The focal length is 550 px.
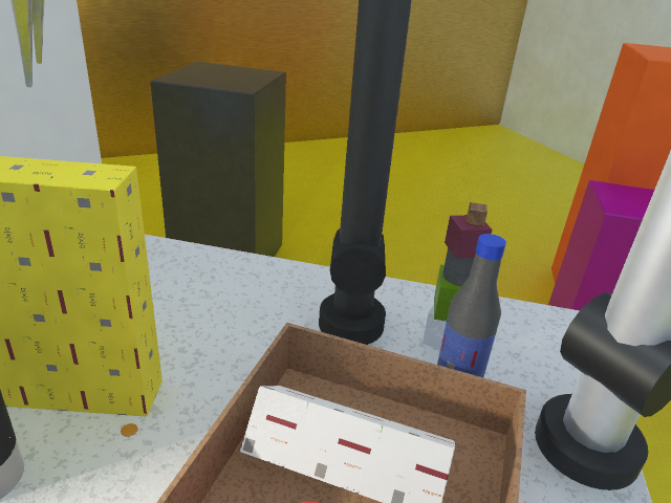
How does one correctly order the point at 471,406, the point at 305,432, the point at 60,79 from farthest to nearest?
1. the point at 60,79
2. the point at 471,406
3. the point at 305,432

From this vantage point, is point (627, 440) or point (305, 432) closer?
point (305, 432)

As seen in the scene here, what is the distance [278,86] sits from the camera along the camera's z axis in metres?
2.190

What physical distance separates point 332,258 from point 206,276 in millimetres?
283

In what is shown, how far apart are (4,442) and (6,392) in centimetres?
12.0

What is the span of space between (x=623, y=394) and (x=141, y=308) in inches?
20.11

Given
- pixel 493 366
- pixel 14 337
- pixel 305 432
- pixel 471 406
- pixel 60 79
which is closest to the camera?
pixel 305 432

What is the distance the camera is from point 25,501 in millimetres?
548

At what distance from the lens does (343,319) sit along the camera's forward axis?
2.575ft

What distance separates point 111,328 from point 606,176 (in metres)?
1.973

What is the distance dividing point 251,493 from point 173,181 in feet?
5.859

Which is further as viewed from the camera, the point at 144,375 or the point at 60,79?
the point at 60,79

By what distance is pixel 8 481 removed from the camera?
55.1cm

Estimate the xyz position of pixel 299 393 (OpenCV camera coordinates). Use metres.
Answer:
(-0.040, 0.159, 0.612)

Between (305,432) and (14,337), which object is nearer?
(305,432)

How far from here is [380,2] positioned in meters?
0.574

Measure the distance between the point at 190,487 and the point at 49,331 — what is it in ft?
0.750

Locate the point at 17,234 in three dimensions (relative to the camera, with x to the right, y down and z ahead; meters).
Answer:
(-0.307, -0.017, 0.528)

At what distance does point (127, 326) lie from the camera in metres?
0.582

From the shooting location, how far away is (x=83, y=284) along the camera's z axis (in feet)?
1.825

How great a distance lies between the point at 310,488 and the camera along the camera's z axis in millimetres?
580

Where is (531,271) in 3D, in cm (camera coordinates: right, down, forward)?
(93.9, 9.8, 262.8)

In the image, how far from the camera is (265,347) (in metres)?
0.773
